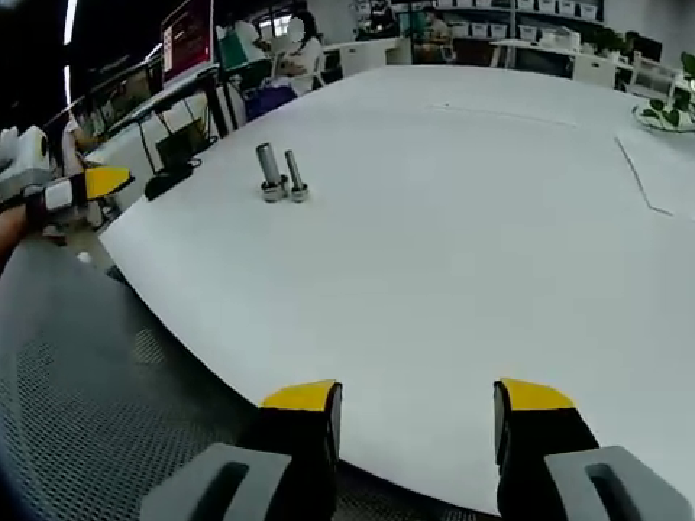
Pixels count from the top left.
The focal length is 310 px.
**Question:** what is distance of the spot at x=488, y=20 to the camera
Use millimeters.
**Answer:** 3480 millimeters

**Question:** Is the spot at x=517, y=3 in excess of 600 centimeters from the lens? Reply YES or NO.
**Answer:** NO

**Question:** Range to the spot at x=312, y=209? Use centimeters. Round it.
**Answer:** 33 centimeters

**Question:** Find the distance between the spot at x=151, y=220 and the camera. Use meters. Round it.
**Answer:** 0.43 meters

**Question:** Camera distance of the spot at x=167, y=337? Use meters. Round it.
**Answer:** 0.24 meters

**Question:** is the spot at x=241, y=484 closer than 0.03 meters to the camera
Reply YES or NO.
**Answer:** NO

